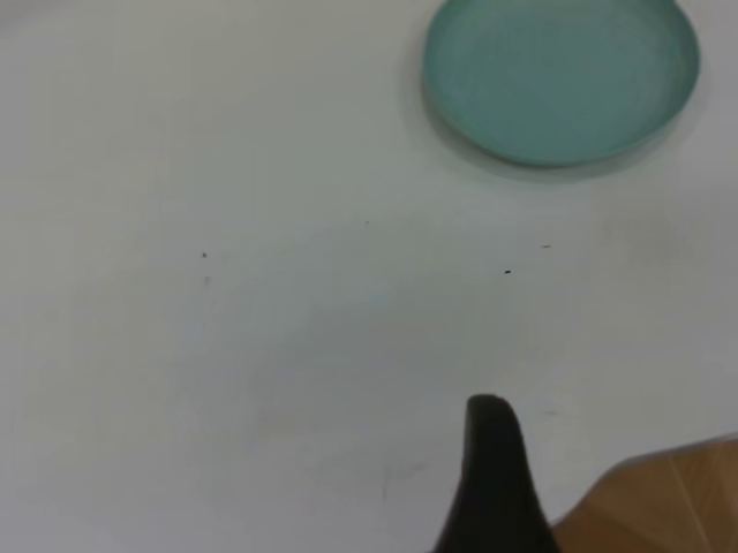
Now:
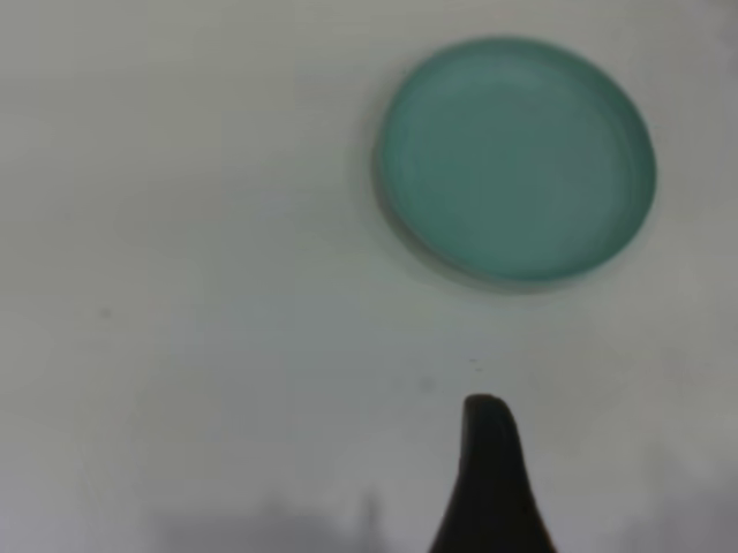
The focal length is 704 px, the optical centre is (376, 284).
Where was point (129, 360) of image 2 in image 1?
[225, 285]
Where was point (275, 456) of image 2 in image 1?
[367, 349]
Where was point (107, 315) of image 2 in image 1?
[202, 252]
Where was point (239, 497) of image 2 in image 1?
[338, 387]
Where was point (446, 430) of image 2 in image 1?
[531, 304]
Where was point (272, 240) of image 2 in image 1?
[339, 169]
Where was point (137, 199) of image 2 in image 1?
[218, 157]
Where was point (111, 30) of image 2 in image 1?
[181, 32]
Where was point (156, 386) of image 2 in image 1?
[251, 304]
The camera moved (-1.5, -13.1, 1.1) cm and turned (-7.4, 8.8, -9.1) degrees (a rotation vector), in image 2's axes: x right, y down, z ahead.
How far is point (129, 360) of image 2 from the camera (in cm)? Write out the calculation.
In image 1: (225, 285)
Lens distortion: small
With the camera's turn undone = (225, 285) rotated by (7.4, -8.8, 9.1) degrees = (114, 157)
Disparity in y = 157 - 360 = -203 px
Pixels from centre = 157 - 284 = -127 px
Depth = (focal length × move down - pixels from centre × move ahead) / disparity = (704 × (-13.1) - (-127) × 1.1) / (-203) = (-9222.4 - (-139.7)) / (-203) = -9082.7 / (-203) = 44.7 cm
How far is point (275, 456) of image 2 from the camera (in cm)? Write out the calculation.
In image 1: (367, 349)
Lens distortion: small
With the camera's turn undone = (367, 349) rotated by (7.4, -8.8, 9.1) degrees = (255, 247)
Disparity in y = 247 - 456 = -209 px
Pixels from centre = 247 - 284 = -37 px
Depth = (focal length × move down - pixels from centre × move ahead) / disparity = (704 × (-13.1) - (-37) × 1.1) / (-209) = (-9222.4 - (-40.7)) / (-209) = -9181.7 / (-209) = 43.9 cm
